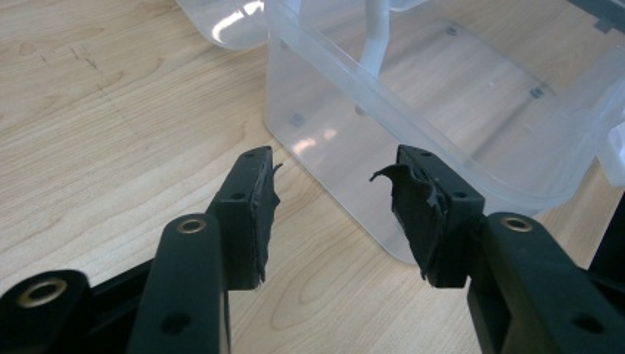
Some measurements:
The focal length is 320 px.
Find the depth of the spot at x=249, y=40.
Answer: ~27.5 centimetres
Report the depth value at the spot at x=282, y=341.
Answer: ~17.8 centimetres
Which one is less deep in the scene, the spot at x=87, y=183 or the spot at x=409, y=68?
Answer: the spot at x=87, y=183
How far does the spot at x=5, y=108 sit from the spot at x=87, y=183?
Answer: ~8.7 centimetres
